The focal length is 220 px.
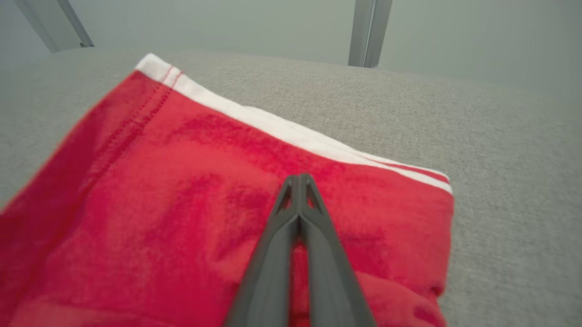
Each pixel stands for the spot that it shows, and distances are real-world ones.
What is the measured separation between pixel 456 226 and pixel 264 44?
22.82 inches

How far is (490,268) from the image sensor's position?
97mm

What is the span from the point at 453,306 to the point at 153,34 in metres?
0.848

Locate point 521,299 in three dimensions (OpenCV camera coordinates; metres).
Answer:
(0.099, 0.058, 0.088)

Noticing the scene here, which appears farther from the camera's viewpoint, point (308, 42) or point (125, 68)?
point (308, 42)

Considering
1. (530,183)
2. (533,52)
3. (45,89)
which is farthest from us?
(533,52)

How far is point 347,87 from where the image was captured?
215mm

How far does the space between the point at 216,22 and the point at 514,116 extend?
62.0 cm

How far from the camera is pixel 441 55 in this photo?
17.91 inches

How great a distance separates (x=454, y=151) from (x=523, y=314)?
9.6cm

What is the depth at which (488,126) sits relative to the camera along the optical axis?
0.545ft

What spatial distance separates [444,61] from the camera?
1.507ft

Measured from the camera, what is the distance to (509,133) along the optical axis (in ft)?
0.524

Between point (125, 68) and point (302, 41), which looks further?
point (302, 41)

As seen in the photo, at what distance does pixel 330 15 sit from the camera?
1.539 feet

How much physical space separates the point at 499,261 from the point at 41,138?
326 millimetres

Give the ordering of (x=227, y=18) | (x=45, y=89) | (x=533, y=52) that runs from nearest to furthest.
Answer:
(x=45, y=89), (x=533, y=52), (x=227, y=18)

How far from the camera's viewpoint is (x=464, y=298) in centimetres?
9.0

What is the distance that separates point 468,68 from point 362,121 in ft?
1.478

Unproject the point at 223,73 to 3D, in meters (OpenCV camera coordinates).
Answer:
(-0.074, -0.100, 0.250)

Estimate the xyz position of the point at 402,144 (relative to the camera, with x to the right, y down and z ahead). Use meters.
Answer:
(0.078, -0.013, 0.154)

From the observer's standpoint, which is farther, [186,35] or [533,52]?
[186,35]

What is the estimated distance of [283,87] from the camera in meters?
0.217
